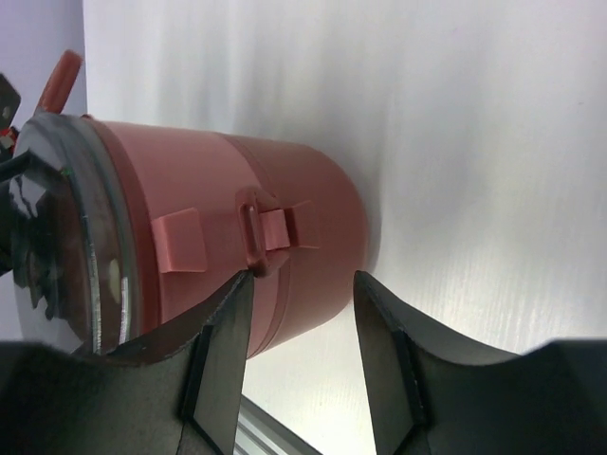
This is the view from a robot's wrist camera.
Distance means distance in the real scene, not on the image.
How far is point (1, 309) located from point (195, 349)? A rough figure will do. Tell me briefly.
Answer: As the crow flies, point (1, 309) to point (195, 349) is 73 cm.
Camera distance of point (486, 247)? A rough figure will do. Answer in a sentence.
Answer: Seen from the camera, point (486, 247) lies at a depth of 21 cm.
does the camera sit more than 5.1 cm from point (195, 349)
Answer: yep
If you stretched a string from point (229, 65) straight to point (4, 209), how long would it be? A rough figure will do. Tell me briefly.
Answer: Between point (229, 65) and point (4, 209), the distance is 22 cm.
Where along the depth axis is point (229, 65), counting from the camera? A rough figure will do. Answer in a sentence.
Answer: In this image, the depth of point (229, 65) is roughly 35 cm.
